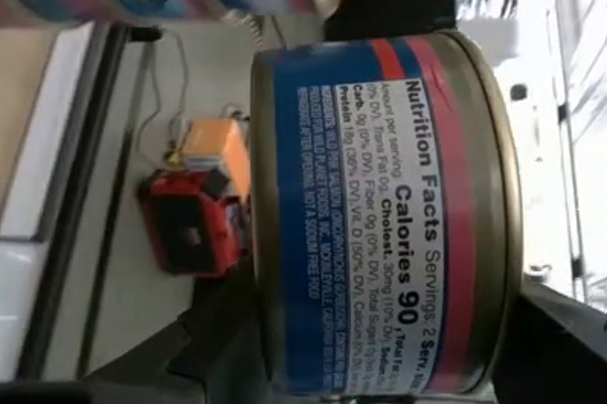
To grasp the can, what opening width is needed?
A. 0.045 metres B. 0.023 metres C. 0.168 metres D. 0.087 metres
A
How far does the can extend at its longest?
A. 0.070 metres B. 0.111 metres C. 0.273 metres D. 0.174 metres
A
